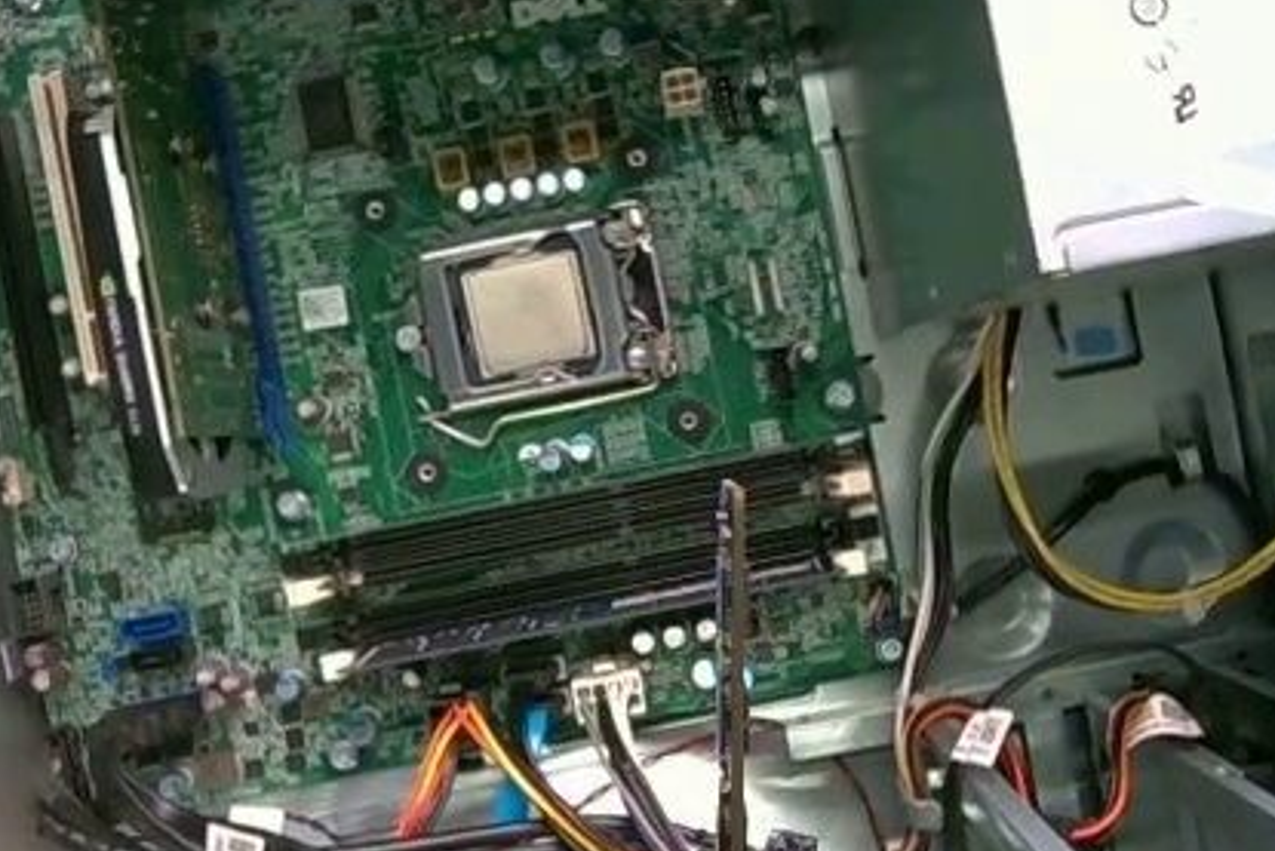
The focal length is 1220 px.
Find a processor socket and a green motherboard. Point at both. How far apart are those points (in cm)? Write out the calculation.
Processor socket: at (539, 314), depth ≈ 33.9 cm
Green motherboard: at (400, 271), depth ≈ 34.4 cm
Difference in the image plane ≈ 4.2 cm
Depth difference = 34.4 - 33.9 = 0.5 cm
Total distance = sqrt(difference in the image plane^2 + depth difference^2) = sqrt(4.2^2 + 0.5^2) = 4.2 cm
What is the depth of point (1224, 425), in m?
0.356
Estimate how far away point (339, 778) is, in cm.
34.4
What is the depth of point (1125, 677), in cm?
34.9
